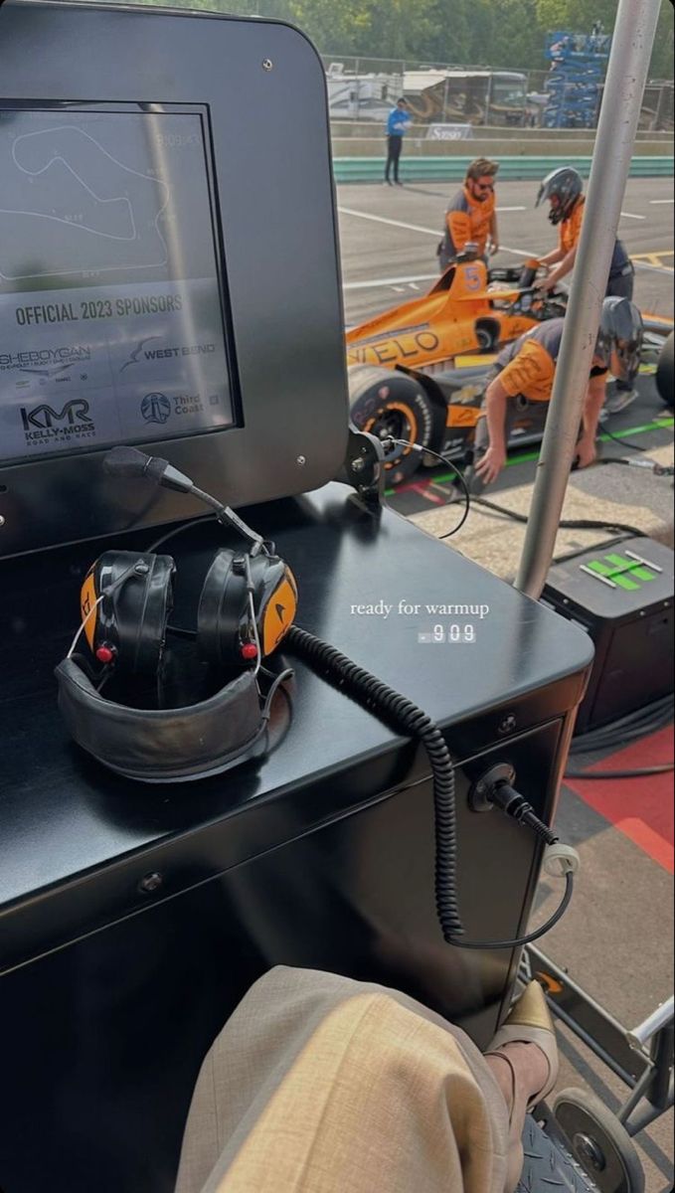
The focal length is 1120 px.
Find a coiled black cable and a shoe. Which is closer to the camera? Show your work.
Coiled black cable: at (440, 775), depth ≈ 101.6 cm
Shoe: at (531, 1032), depth ≈ 134.2 cm
Comparison: 101.6 < 134.2
Closer to the camera: coiled black cable
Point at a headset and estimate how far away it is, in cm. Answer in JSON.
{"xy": [239, 702], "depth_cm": 94.1}
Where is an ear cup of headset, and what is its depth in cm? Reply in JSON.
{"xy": [129, 609], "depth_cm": 98.4}
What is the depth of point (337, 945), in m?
1.095
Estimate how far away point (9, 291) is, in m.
1.055
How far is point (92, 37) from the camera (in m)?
1.029
